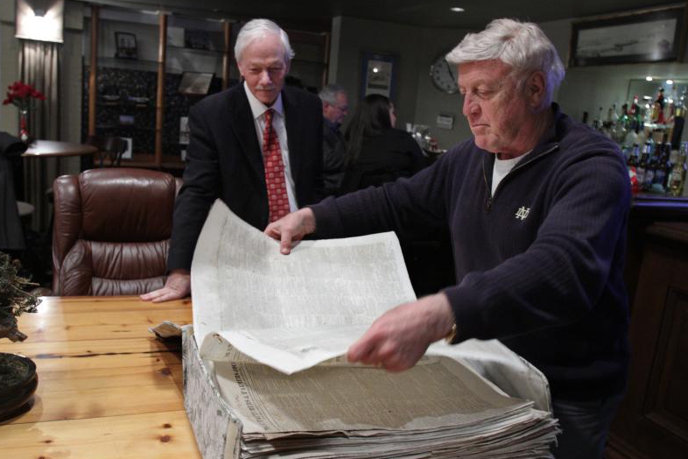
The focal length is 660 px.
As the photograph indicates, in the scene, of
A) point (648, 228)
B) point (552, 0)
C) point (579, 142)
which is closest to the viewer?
point (579, 142)

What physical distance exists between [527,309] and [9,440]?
711mm

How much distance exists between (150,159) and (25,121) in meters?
2.10

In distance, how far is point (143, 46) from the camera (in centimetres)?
776

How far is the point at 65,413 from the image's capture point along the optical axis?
978 millimetres

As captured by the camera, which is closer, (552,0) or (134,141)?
(552,0)

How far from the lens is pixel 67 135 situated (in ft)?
25.6

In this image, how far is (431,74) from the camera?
25.9ft

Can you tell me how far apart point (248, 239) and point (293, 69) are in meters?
7.29

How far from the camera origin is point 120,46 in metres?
7.65

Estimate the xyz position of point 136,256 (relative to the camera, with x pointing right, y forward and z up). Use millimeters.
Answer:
(-865, 2723, -111)

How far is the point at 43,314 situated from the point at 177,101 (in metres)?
6.80

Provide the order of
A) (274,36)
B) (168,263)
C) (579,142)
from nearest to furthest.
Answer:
(579,142)
(168,263)
(274,36)

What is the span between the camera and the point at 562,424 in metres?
1.17

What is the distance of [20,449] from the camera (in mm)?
865

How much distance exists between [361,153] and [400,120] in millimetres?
4025

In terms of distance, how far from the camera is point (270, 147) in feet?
7.32

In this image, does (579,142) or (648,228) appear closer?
(579,142)

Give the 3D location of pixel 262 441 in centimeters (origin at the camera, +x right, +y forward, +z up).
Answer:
(-9, 74, -24)

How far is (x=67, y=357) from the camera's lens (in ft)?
3.92

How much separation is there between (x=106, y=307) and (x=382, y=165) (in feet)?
9.31

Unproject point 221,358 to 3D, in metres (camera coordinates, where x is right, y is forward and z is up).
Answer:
(-0.17, 0.93, -0.18)

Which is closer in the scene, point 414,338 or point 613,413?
point 414,338
